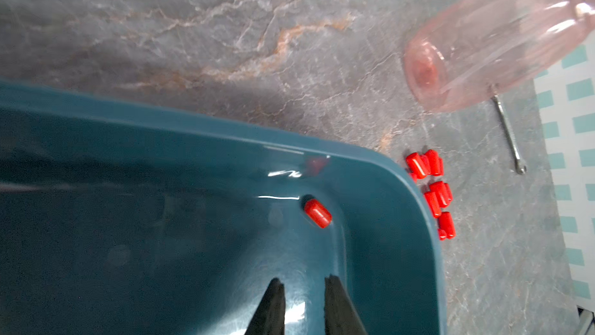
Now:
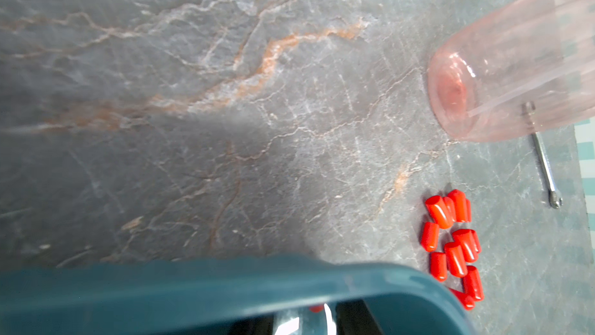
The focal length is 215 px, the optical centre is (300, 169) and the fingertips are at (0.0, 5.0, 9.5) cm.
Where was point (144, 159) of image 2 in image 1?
[202, 110]
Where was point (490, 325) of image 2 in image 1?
[464, 262]
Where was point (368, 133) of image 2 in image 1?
[358, 102]
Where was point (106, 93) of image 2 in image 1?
[176, 64]
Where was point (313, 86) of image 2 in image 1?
[315, 64]
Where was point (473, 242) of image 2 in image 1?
[446, 192]
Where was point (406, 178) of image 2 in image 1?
[389, 139]
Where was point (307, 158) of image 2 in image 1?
[313, 118]
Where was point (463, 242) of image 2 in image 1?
[437, 190]
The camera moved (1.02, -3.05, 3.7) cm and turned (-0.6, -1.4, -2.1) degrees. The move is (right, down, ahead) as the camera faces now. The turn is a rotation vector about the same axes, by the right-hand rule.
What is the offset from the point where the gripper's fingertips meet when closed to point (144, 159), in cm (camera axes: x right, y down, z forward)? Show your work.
Same point in image 1: (202, 110)
Lens distortion: small
Without the rotation = (202, 110) rotated by (0.6, 1.4, 2.1) degrees = (210, 105)
Shift in x = 210 − 144 = 66 px
Pixels from centre = 210 − 300 = -90 px
Depth = (focal length × move right − pixels from centre × move ahead) / shift = (215 × 1.02 − (-90) × 3.7) / 66 = (219.3 − (-333)) / 66 = 552.3 / 66 = 8.4 cm
Right of the camera = (x − centre x) × depth / focal length = (144 − 300) × 8.4 / 215 = -6.1 cm
Down from the camera = (y − centre y) × depth / focal length = (159 − 169) × 8.4 / 215 = -0.4 cm
Offset = (right, down, depth) − fingertips = (-6.1, -0.4, 8.4) − (0.0, 5.0, 9.5) = (-6.1, -5.4, -1.1) cm
Would the fingertips close on that exact spot? no
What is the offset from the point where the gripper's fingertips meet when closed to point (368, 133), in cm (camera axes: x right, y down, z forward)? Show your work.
Same point in image 1: (358, 102)
Lens distortion: small, but non-square pixels can throw off triangulation
Depth by eye ≈ 13.9 cm
Right of the camera = (x − centre x) × depth / focal length = (368 − 300) × 13.9 / 215 = 4.4 cm
Down from the camera = (y − centre y) × depth / focal length = (133 − 169) × 13.9 / 215 = -2.3 cm
Offset = (right, down, depth) − fingertips = (4.4, -2.3, 13.9) − (0.0, 5.0, 9.5) = (4.4, -7.3, 4.4) cm
Would the fingertips close on that exact spot? no
